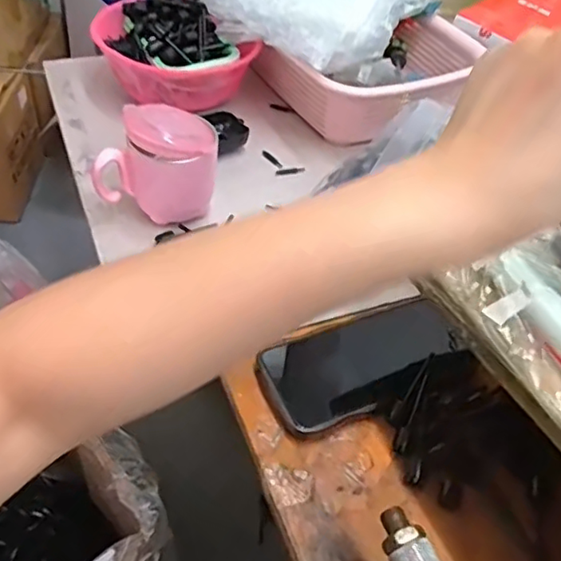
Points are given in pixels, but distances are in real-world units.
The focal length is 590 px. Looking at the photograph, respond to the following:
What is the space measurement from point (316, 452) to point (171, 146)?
0.896ft

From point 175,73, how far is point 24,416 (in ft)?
1.620

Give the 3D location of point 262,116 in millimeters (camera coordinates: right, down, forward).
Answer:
(-21, -191, 681)

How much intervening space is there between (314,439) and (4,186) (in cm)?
134.4

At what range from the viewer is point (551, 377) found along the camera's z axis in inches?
12.06

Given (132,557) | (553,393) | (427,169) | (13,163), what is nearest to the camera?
(427,169)

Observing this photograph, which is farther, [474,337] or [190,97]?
[190,97]

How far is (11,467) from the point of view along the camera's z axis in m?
0.232

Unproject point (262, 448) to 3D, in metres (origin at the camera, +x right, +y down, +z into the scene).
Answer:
(-0.012, 0.117, 0.416)

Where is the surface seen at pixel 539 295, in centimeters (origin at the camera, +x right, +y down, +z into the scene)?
(14.2, 0.8, 32.7)

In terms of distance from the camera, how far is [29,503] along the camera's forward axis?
849 millimetres

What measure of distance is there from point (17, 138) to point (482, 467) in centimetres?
138.4

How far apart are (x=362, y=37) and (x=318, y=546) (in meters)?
0.455

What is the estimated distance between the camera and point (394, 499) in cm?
40.0

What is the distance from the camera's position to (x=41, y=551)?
0.822 meters

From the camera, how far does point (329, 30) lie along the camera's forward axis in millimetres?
582

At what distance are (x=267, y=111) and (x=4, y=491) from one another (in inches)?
21.94

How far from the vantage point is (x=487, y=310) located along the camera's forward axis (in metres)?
0.332

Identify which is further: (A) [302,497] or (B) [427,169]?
(A) [302,497]

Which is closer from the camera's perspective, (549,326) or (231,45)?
(549,326)

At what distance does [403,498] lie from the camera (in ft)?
1.316

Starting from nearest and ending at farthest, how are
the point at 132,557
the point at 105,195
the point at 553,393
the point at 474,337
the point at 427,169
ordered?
the point at 427,169 < the point at 553,393 < the point at 474,337 < the point at 105,195 < the point at 132,557

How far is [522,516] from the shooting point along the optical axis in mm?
396
